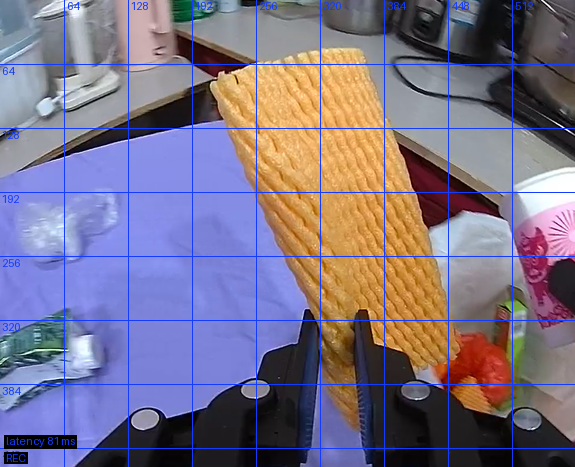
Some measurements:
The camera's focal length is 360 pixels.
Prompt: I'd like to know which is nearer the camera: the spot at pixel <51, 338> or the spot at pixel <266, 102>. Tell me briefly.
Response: Looks like the spot at pixel <266, 102>.

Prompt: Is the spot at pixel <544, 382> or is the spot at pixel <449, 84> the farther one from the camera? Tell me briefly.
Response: Probably the spot at pixel <449, 84>.

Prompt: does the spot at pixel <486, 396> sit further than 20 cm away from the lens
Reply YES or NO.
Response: YES.

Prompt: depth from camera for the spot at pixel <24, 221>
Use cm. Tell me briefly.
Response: Approximately 32.1 cm.

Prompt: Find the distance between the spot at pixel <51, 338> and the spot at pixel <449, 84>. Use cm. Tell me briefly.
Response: Around 69.6 cm.

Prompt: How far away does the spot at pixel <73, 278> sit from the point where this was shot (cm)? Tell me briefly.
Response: Around 34.3 cm.

